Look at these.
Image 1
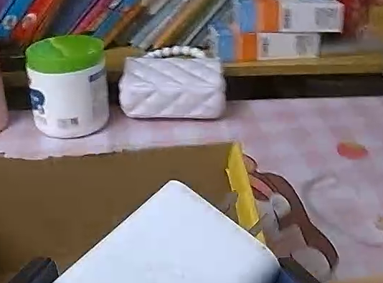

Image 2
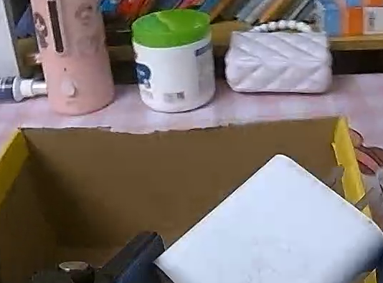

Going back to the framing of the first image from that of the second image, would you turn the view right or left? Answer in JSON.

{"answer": "right"}

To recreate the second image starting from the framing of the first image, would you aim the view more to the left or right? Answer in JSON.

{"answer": "left"}

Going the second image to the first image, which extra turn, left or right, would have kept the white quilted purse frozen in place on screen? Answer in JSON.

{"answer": "left"}

